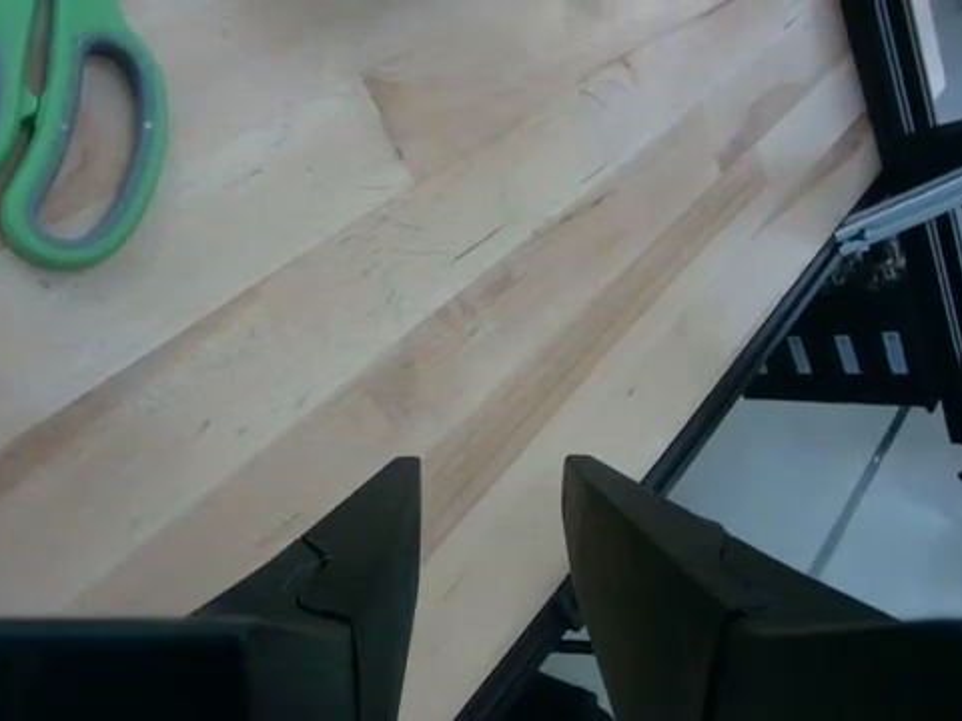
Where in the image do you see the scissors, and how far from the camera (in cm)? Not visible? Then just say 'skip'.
(x=1, y=111), 16.8 cm
